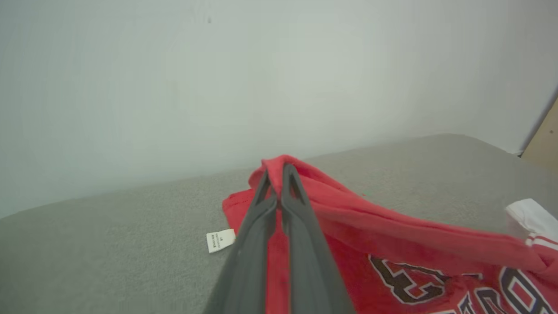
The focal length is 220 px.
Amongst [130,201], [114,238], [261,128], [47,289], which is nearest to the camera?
[47,289]

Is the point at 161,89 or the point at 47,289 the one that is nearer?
the point at 47,289

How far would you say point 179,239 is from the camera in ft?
0.84

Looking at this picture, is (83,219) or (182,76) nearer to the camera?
(83,219)

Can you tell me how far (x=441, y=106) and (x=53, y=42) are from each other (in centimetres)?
97.8

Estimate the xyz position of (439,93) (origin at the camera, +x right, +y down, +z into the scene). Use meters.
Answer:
(0.500, -0.199, 0.674)

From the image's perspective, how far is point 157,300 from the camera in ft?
0.64

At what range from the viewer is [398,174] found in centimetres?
41.5

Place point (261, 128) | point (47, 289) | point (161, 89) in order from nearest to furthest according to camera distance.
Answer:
point (47, 289) < point (161, 89) < point (261, 128)

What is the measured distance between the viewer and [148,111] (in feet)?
1.47

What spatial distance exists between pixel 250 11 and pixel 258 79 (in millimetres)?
128

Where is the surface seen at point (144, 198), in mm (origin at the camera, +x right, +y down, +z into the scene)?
(-206, 64, 324)

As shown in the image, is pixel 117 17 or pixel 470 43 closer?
pixel 117 17

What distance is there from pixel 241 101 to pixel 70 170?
0.40m

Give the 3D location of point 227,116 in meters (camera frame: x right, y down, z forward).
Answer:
(-0.120, -0.094, 0.504)

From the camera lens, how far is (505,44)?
0.67m

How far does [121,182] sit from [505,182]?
825mm

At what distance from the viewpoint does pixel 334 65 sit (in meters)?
0.53

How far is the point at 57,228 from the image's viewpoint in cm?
26.6

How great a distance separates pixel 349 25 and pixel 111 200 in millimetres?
585

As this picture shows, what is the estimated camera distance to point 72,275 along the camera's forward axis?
0.691 feet

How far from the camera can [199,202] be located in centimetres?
32.0

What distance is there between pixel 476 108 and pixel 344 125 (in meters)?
0.54
